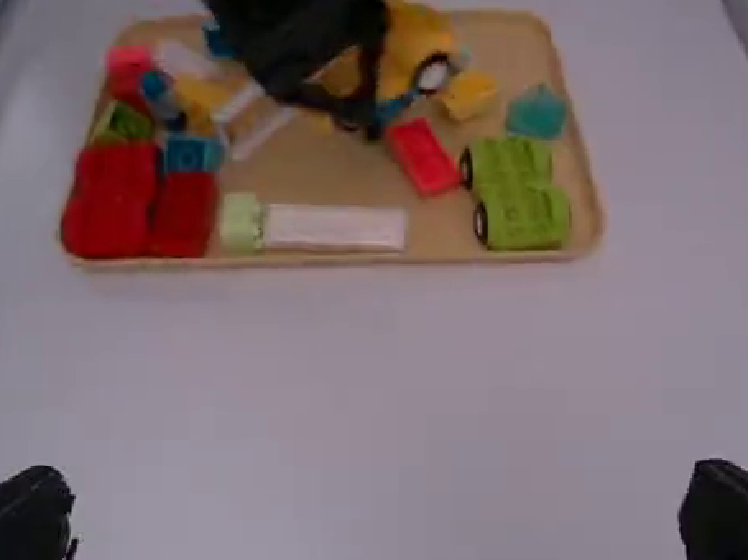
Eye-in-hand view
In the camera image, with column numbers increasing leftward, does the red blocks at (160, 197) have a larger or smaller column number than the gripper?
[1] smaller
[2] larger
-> 2
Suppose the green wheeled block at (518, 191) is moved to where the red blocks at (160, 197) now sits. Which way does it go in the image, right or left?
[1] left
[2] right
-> 1
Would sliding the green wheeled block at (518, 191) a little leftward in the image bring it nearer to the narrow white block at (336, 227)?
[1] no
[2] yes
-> 2
